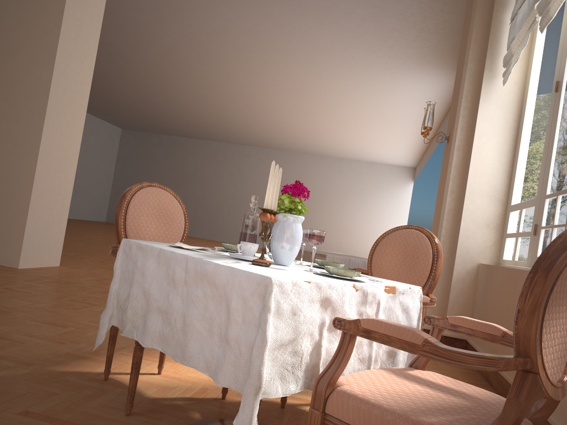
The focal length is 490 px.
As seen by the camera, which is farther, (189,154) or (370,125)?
(189,154)

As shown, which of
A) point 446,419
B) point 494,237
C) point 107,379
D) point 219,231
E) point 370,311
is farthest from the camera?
point 219,231

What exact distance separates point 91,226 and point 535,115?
13.9 metres

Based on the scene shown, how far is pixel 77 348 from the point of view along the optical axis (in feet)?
8.58

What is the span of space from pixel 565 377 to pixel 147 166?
20.5 meters

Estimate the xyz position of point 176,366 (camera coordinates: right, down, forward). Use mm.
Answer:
(-567, 782, 2599)

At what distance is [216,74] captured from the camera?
428 inches

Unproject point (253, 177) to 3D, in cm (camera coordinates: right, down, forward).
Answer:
(-119, -163, 1968)

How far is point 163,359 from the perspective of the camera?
2417mm

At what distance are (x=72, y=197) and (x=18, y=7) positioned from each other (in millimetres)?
14174

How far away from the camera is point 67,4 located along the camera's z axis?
16.5 ft

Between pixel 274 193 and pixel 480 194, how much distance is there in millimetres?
3216

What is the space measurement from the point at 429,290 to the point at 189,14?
7.02m

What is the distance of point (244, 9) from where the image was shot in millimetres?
7367

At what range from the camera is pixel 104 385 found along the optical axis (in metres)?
2.16

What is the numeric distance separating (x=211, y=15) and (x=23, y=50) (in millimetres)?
3481

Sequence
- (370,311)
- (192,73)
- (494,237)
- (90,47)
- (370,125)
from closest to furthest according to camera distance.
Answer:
(370,311) → (494,237) → (90,47) → (192,73) → (370,125)

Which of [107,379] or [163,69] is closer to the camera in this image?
[107,379]

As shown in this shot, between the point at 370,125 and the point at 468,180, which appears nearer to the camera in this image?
the point at 468,180

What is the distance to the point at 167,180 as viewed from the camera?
20333 millimetres

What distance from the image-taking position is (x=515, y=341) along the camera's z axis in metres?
1.02

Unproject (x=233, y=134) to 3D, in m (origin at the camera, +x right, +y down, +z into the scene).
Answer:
(-1.83, -3.05, 17.90)

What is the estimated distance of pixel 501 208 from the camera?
13.8ft
